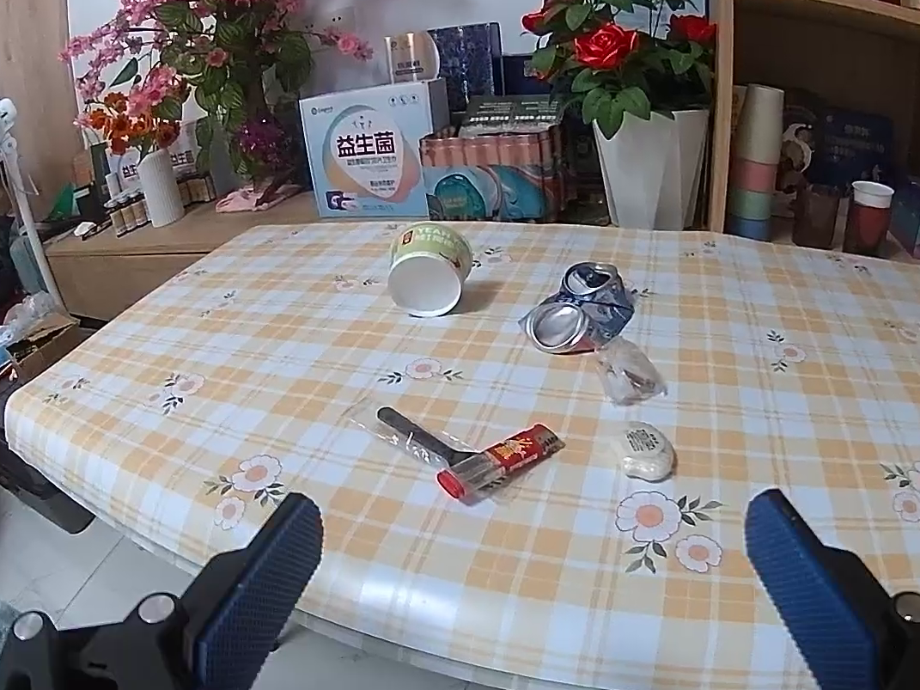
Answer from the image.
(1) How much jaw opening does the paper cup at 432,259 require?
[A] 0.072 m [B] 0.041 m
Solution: A
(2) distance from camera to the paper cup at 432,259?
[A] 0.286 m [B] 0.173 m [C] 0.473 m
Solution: C
